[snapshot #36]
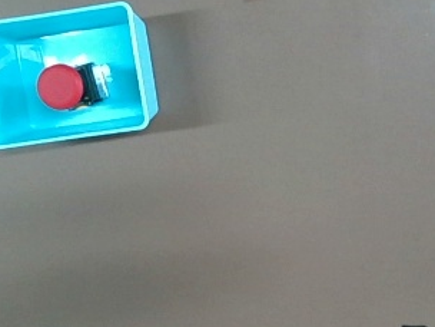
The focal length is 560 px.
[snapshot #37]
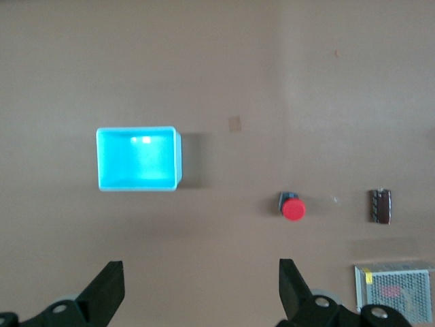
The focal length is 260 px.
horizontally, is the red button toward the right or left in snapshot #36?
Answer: Left
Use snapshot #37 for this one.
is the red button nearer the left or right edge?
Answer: Right
